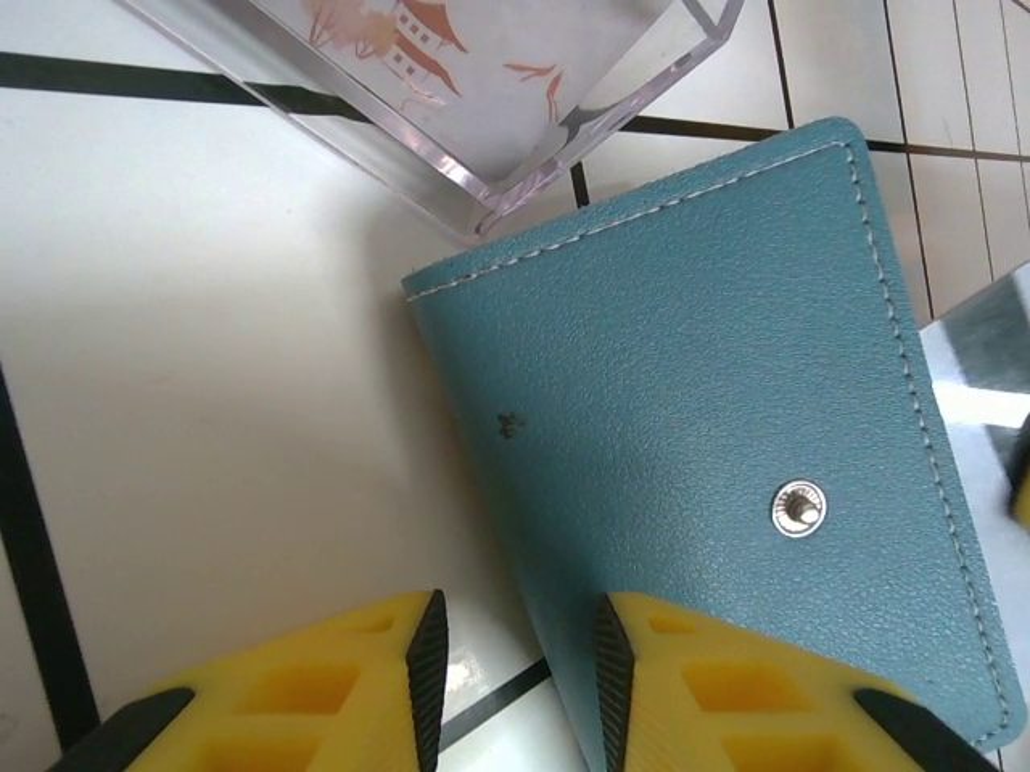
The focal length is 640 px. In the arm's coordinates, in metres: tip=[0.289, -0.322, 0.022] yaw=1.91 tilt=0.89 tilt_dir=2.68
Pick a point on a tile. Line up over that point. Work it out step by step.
Tile: pixel (839, 73)
Going straight down, the gripper lands at: (464, 605)
Gap right in the picture ~ 0.153 m
Gap up in the picture ~ 0.157 m
Picture right, in the arm's axes = (cos(yaw), sin(yaw)) = (cos(1.91), sin(1.91)) = (-0.333, 0.943)
Picture up, in the arm's axes = (-sin(yaw), cos(yaw)) = (-0.943, -0.333)
Move = gap right * picture right + gap up * picture up = 0.153 * (-0.333, 0.943) + 0.157 * (-0.943, -0.333) = (-0.199, 0.092) m
Target = tip + move = (0.289, -0.322) + (-0.199, 0.092) = (0.090, -0.230) m
Length of the move = sqrt((-0.199)**2 + 0.092**2) = 0.219 m
Lined up already (within 0.02 m)? 0.219 >= 0.02, so no
